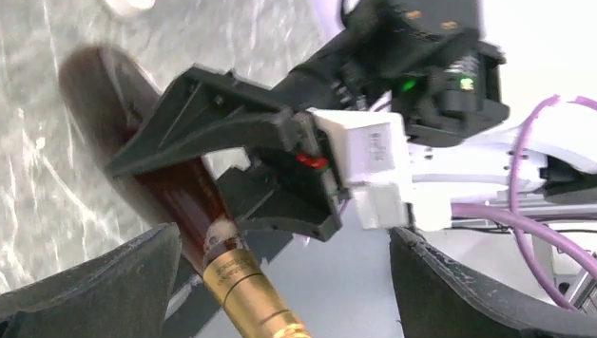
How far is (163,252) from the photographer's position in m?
0.129

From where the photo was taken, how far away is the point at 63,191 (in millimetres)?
371

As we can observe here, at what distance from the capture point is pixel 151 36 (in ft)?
1.528

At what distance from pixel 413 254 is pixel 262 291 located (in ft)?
0.352

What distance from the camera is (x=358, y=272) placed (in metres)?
0.741

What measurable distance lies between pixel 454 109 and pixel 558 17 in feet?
1.475

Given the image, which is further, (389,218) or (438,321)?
(389,218)

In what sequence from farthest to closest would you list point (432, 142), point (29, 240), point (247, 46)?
point (247, 46), point (29, 240), point (432, 142)

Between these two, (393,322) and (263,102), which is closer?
(263,102)

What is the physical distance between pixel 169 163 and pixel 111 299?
6.08 inches

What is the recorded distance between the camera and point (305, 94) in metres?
0.263

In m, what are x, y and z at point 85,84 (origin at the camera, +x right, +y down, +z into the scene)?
(-0.171, -0.068, 0.330)

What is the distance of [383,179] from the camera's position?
19.1 centimetres

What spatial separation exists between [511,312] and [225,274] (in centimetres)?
16.2

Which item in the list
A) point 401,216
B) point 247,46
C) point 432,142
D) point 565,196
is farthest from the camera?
point 247,46

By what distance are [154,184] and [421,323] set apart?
0.615ft

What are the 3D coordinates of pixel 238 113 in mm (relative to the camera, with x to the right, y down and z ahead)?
(-33, -30, 228)

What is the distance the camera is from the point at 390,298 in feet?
2.709

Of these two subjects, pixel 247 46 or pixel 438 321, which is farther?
pixel 247 46

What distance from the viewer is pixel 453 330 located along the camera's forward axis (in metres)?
0.086

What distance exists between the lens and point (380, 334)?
0.777 meters

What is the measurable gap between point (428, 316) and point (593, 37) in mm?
671

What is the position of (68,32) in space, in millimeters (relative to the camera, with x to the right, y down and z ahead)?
(-219, -130, 395)
